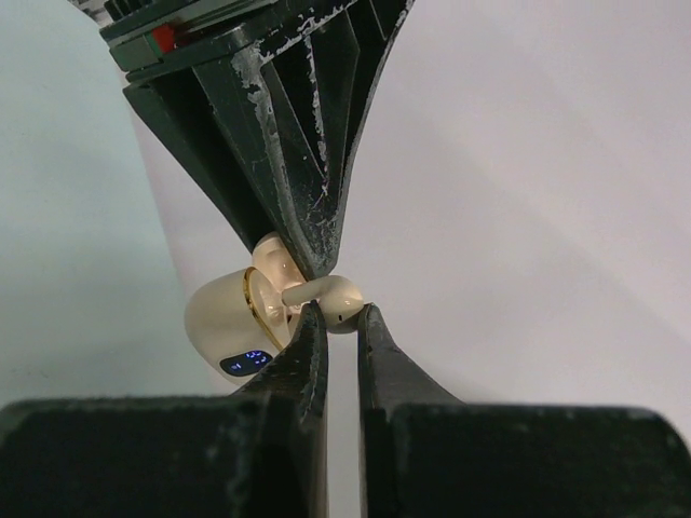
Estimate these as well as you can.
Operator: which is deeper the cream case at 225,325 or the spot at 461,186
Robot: The spot at 461,186
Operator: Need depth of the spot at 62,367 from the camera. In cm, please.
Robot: 42.2 cm
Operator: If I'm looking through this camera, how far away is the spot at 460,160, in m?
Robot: 0.632 m
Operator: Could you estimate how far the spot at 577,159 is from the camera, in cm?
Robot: 61.3 cm
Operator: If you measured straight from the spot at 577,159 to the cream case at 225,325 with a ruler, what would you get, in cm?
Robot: 59.7 cm
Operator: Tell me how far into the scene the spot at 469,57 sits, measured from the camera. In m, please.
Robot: 0.632 m
